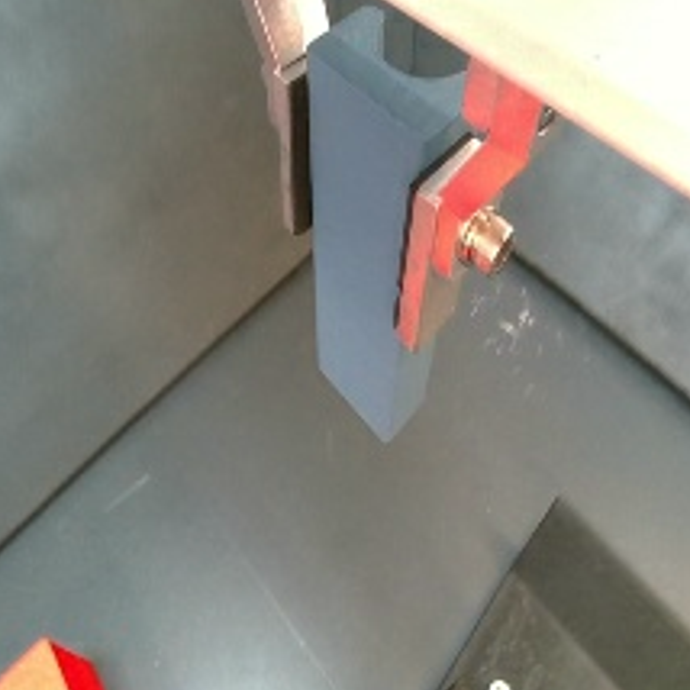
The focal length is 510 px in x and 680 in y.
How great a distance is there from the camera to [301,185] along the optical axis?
15.5cm

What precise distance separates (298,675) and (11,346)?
20.5 centimetres

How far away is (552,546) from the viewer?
0.865 feet

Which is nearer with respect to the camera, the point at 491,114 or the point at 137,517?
the point at 491,114

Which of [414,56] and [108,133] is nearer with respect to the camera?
[108,133]

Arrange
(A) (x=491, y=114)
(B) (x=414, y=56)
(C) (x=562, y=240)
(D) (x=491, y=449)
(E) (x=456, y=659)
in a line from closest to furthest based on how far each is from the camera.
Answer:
(A) (x=491, y=114) → (E) (x=456, y=659) → (D) (x=491, y=449) → (C) (x=562, y=240) → (B) (x=414, y=56)

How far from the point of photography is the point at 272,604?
10.70 inches

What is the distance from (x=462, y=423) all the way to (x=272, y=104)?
8.72 inches

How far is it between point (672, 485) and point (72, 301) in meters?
0.366

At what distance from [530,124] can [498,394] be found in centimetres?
25.2

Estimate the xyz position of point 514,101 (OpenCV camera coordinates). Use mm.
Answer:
(31, -33, 94)

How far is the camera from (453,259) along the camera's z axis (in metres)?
0.117

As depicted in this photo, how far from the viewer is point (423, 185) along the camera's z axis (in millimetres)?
117

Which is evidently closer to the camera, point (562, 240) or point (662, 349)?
point (662, 349)

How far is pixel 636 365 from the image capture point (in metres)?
0.343

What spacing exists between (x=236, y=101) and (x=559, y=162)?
0.223 metres

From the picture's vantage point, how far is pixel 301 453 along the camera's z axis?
12.22 inches

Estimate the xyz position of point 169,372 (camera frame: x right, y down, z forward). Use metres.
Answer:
(-0.112, 0.013, 0.320)

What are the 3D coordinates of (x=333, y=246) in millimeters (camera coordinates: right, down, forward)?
(-4, -23, 160)

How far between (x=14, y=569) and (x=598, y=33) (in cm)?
32.8

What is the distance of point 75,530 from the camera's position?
11.25 inches

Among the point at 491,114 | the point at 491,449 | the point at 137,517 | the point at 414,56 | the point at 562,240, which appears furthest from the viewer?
the point at 414,56

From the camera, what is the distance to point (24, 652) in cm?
25.7
